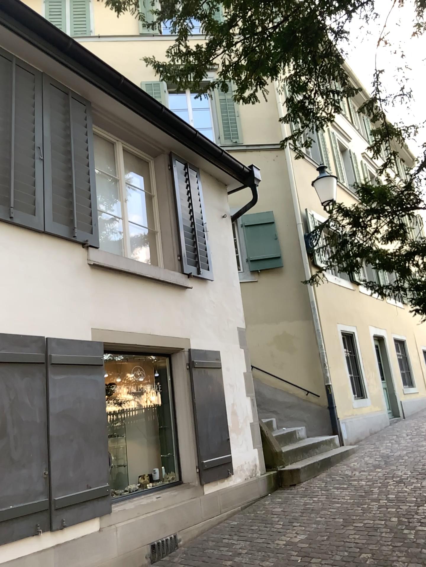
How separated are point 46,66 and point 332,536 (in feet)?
16.6

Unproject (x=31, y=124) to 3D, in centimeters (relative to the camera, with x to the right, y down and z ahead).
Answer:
(-163, -141, 424)

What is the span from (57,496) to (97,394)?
0.86m

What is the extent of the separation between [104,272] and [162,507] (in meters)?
2.31

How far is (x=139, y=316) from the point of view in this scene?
4953 mm

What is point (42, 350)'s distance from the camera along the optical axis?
3.74m

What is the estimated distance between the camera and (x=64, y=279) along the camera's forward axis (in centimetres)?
420

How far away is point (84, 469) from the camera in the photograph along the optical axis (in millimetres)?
3824

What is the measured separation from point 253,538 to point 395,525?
1319 mm

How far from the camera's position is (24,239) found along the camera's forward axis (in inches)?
155

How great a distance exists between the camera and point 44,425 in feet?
11.9

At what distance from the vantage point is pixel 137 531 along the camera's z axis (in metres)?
4.17

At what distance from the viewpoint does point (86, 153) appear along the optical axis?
4.79m

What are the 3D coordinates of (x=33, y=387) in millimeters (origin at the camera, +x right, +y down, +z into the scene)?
(-1369, 803, 3613)

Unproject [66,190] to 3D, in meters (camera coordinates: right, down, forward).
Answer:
(-1.37, -0.85, 4.44)

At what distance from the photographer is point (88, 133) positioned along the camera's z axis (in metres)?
4.89
